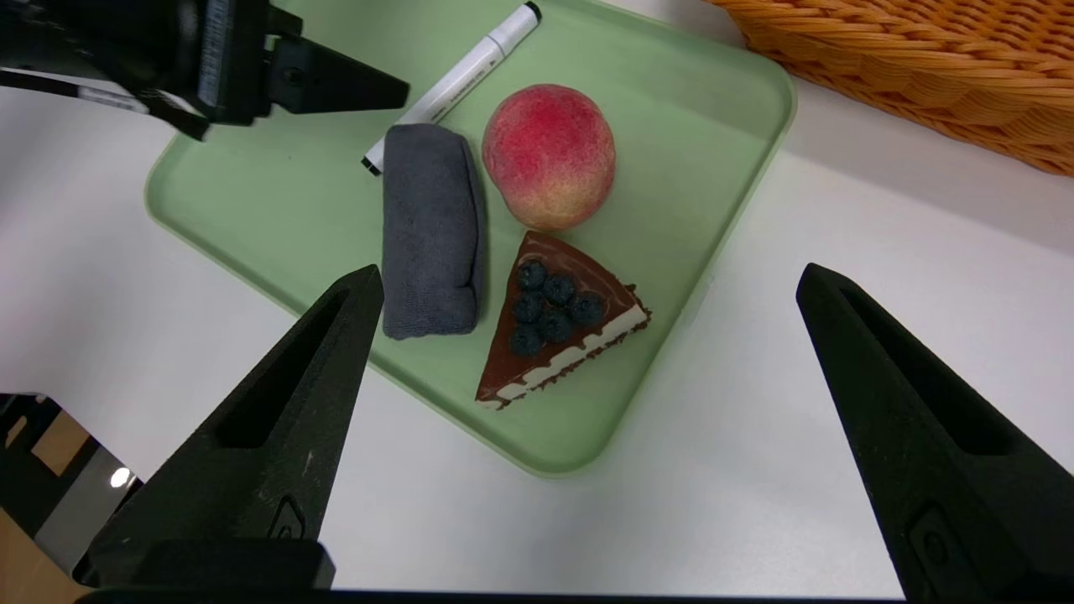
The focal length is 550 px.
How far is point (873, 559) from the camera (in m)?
0.25
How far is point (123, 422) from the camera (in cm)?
35.7
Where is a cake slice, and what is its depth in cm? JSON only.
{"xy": [572, 311], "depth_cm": 25.9}
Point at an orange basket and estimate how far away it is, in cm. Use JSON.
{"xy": [960, 64], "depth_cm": 21.2}
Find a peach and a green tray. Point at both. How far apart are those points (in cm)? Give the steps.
Peach: at (550, 143), depth: about 26.1 cm
Green tray: at (263, 194), depth: about 37.7 cm
Difference across the image: about 19.8 cm
Depth difference = 37.7 - 26.1 = 11.6 cm
Straight-line distance = sqrt(difference across the image^2 + depth difference^2) = sqrt(19.8^2 + 11.6^2) = 22.9 cm
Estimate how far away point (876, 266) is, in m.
0.28
